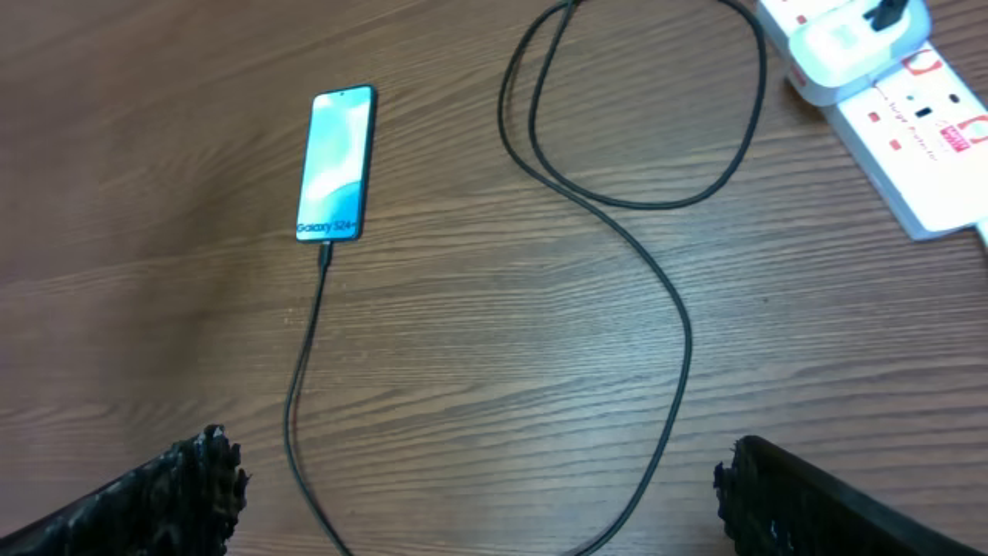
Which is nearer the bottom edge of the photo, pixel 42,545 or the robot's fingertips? Pixel 42,545.
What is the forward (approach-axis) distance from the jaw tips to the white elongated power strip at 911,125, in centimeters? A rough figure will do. Approximately 25cm.
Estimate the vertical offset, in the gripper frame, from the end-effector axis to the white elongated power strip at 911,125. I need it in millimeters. 29mm up.
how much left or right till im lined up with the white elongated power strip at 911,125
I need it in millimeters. 257mm right.
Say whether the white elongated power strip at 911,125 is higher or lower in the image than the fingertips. Higher.
